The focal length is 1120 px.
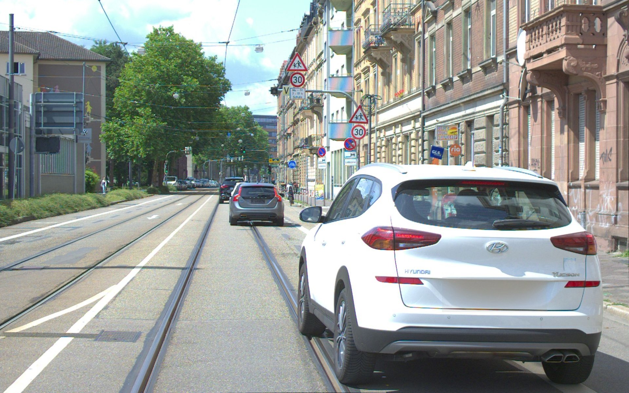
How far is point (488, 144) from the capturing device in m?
33.6

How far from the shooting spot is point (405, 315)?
284 inches

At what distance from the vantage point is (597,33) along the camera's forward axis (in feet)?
77.9

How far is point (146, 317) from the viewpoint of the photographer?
12178 millimetres

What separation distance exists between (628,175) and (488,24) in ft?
42.1

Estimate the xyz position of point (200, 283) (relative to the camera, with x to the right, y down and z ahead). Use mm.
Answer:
(-1644, 1316, 16393)

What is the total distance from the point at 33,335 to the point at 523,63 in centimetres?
2120

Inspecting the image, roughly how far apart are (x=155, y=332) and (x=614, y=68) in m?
14.0

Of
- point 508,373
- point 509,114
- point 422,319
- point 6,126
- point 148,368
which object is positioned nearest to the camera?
point 422,319

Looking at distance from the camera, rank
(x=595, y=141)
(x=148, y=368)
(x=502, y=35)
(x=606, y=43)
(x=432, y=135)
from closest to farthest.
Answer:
(x=148, y=368), (x=606, y=43), (x=595, y=141), (x=502, y=35), (x=432, y=135)

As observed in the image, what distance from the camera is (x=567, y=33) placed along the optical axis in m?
23.0

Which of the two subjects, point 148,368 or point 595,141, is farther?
point 595,141

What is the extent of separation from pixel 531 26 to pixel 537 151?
3227mm

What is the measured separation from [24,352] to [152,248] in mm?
14280

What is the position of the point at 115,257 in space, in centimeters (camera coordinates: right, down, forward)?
(-361, 119, 2055)

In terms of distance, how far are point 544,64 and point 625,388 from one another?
16.9m

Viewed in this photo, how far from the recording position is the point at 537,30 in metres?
25.0

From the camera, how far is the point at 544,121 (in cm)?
2751

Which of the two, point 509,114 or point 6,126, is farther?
point 6,126

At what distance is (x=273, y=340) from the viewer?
1048cm

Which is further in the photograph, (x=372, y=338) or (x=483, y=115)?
(x=483, y=115)

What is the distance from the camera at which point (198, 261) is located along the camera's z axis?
67.1ft

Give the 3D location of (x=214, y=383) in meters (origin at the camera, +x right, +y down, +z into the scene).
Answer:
(-0.73, 1.42, 8.36)
